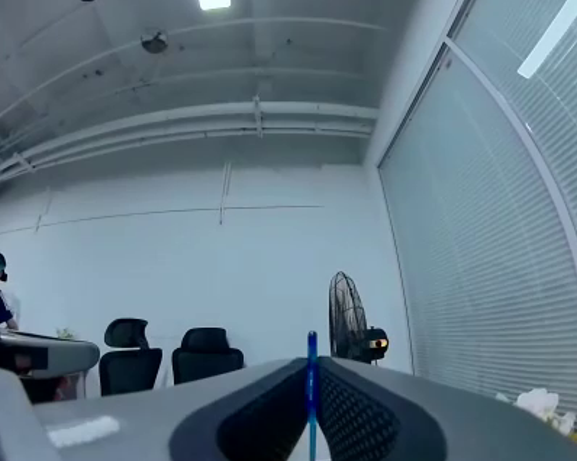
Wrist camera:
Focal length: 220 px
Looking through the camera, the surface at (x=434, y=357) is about 98.1 centimeters away.
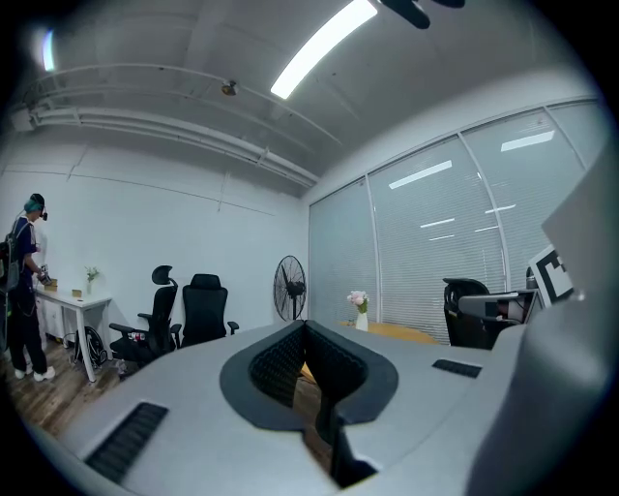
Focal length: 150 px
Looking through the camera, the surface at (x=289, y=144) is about 248.5 centimeters away.
